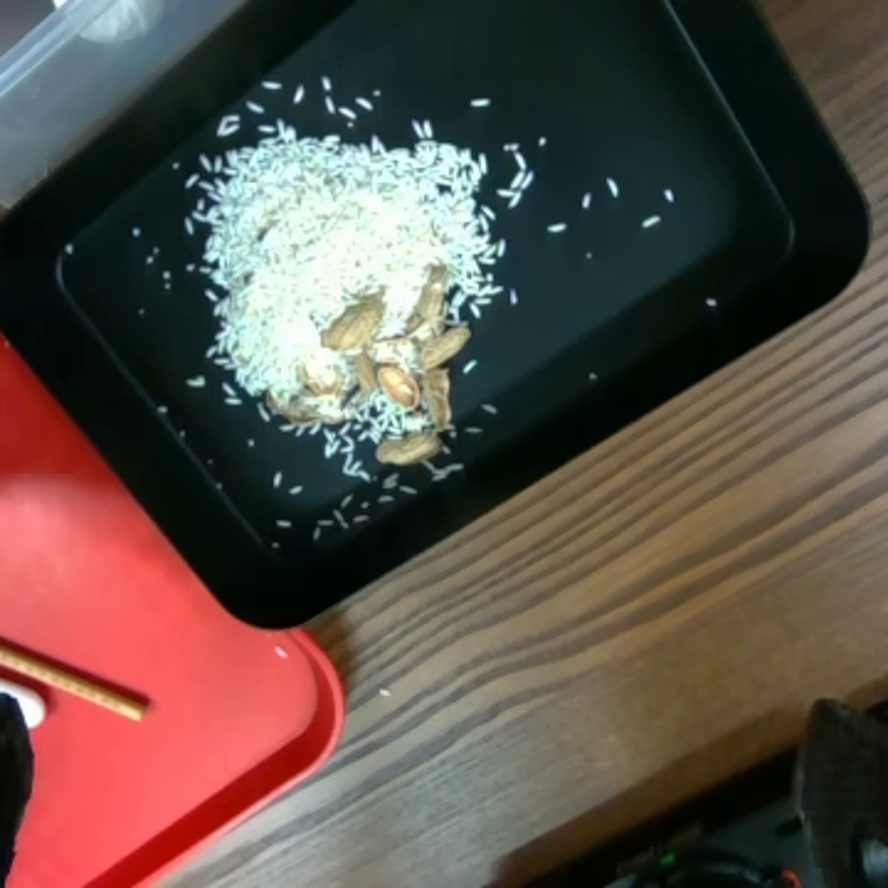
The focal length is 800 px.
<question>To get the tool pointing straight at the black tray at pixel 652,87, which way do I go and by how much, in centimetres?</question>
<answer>8.4 right and 6.8 up</answer>
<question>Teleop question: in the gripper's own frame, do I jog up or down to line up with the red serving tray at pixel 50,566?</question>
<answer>down</answer>
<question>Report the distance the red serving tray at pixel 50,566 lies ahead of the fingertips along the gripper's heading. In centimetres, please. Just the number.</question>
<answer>23.4</answer>
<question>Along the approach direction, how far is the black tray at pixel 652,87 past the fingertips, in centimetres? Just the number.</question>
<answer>23.9</answer>
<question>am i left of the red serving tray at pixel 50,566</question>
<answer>No.</answer>
